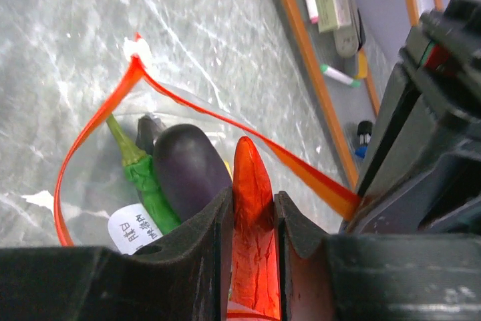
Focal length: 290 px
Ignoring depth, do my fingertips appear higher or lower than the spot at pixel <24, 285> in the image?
higher
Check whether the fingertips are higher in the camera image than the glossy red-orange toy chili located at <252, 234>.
yes
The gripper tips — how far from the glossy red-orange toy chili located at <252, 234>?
roughly 22mm
